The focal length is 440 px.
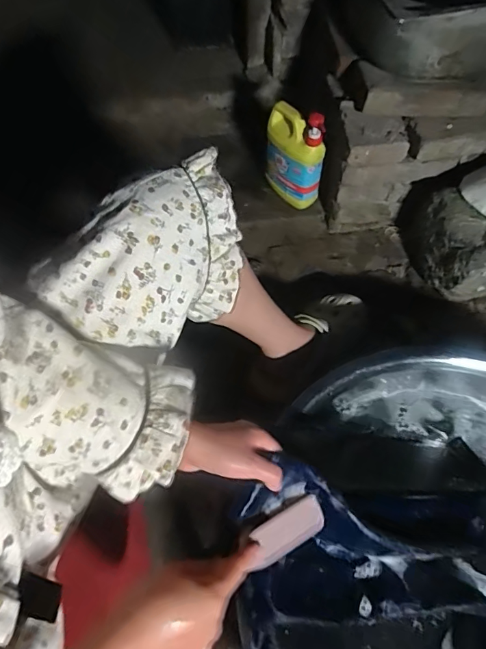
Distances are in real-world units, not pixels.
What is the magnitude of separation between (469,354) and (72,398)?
58.4cm

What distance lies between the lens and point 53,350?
389 mm

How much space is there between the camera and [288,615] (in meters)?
0.480

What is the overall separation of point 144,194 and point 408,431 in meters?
0.541

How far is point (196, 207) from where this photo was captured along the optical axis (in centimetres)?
46.7

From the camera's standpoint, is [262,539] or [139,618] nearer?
[139,618]

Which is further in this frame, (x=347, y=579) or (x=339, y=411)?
(x=339, y=411)

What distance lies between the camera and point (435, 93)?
796 millimetres

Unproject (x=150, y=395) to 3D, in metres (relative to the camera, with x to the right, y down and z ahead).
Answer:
(-0.090, 0.067, 0.425)

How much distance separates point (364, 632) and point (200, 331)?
513mm

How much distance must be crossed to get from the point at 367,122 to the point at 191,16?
0.850 meters

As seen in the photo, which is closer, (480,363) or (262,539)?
(262,539)

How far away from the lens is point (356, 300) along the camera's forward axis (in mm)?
854

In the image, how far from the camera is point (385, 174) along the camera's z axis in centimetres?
88.6

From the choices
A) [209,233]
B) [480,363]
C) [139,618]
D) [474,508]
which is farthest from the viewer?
[480,363]

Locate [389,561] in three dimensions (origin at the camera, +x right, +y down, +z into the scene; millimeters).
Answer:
(182, 293, 582)

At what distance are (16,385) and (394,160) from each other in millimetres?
774

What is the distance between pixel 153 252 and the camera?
0.450 metres

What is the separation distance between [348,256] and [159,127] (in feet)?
2.197

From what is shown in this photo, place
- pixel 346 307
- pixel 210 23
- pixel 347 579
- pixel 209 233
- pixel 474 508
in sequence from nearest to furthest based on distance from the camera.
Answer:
pixel 209 233 → pixel 347 579 → pixel 474 508 → pixel 346 307 → pixel 210 23

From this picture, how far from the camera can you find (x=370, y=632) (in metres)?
0.557

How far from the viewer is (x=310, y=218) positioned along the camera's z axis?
41.08 inches

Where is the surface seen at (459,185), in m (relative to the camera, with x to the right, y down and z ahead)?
(0.407, -0.266, 0.841)
